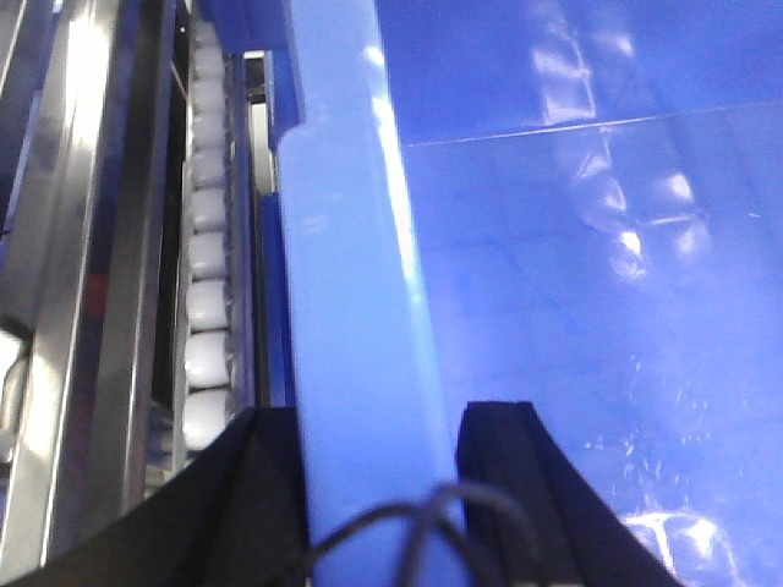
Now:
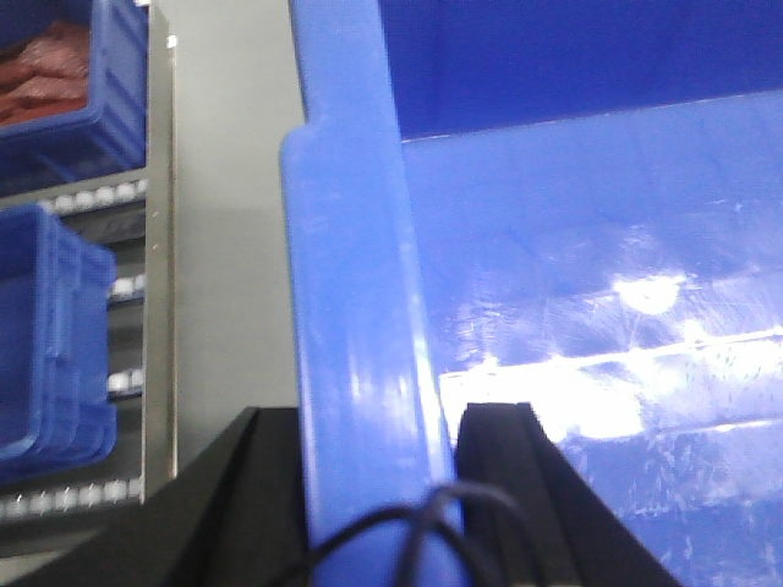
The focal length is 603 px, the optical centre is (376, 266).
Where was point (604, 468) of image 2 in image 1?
[624, 407]
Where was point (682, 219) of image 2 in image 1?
[708, 172]
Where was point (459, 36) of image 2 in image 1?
out of view
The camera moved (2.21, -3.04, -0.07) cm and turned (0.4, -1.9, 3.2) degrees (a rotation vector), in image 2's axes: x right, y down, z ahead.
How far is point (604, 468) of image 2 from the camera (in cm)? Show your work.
Same point in image 1: (624, 407)
Lens distortion: small
Without the rotation = (624, 407) rotated by (-0.4, 1.9, -3.2) degrees = (656, 399)
Parallax in y = 399 − 468 = -69 px
Pixels from centre = 399 − 266 = 133 px
Depth = (focal length × move down − pixels from centre × move ahead) / parallax = (603 × (-3.04) − 133 × (-0.07)) / (-69) = (-1833.12 − (-9.31)) / (-69) = -1823.81 / (-69) = 26.4 cm
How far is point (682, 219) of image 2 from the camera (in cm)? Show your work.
Same point in image 1: (708, 172)
Lens distortion: small
Without the rotation = (708, 172) rotated by (-0.4, 1.9, -3.2) degrees = (728, 155)
Parallax in y = 155 − 219 = -64 px
Pixels from centre = 155 − 266 = -111 px
Depth = (focal length × move down − pixels from centre × move ahead) / parallax = (603 × (-3.04) − (-111) × (-0.07)) / (-64) = (-1833.12 − 7.77) / (-64) = -1840.89 / (-64) = 28.8 cm
